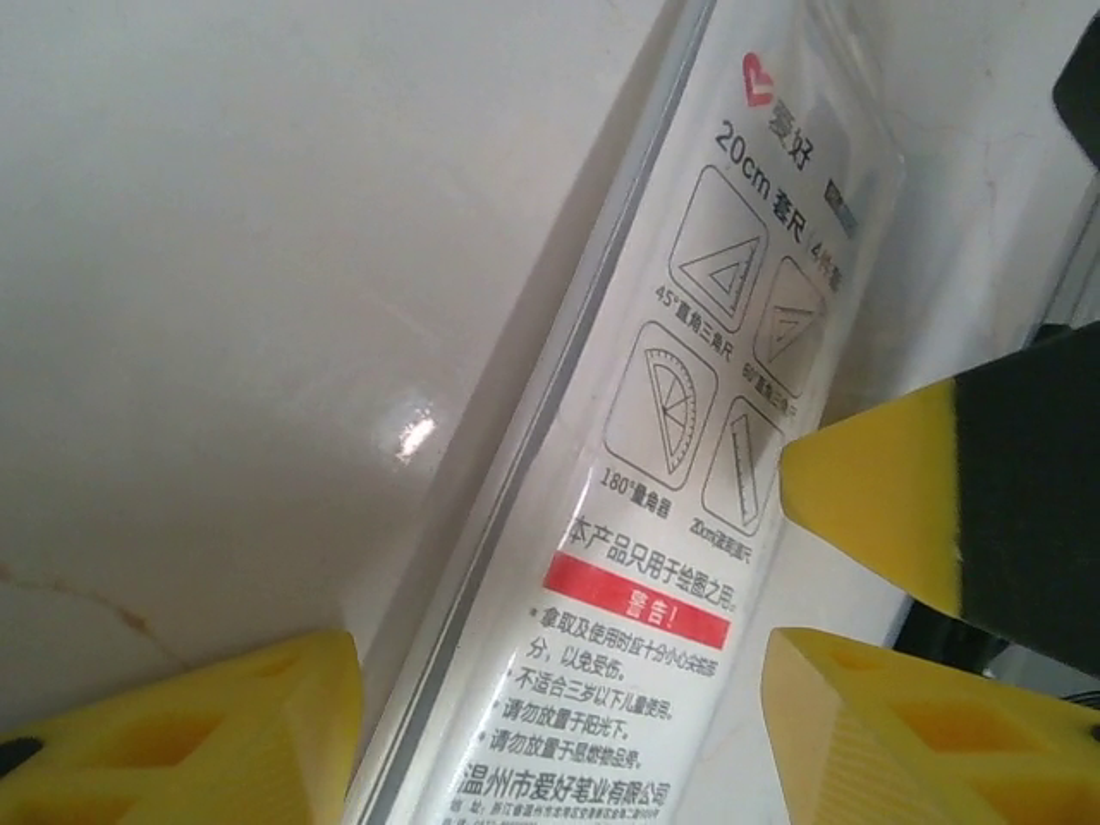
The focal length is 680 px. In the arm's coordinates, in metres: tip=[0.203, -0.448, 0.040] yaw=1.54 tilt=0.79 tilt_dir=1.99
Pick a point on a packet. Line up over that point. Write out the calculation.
Packet: pixel (671, 518)
Spot straight below the gripper: (482, 620)
Gap right in the image ≈ 0.040 m
Gap up in the image ≈ 0.010 m
Image right, in the arm's axes = (cos(yaw), sin(yaw)) = (cos(1.54), sin(1.54)) = (0.031, 1.000)
Image up, in the arm's axes = (-sin(yaw), cos(yaw)) = (-1.000, 0.031)
Move = gap right × image right + gap up × image up = 0.040 × (0.031, 1.000) + 0.010 × (-1.000, 0.031) = (-0.009, 0.040) m
Target = tip + move = (0.203, -0.448) + (-0.009, 0.040) = (0.194, -0.408) m
Distance to move = √((-0.009)² + 0.040²) = 0.041 m
Lined up before the move (within 0.02 m)? 0.041 ≥ 0.02, so no
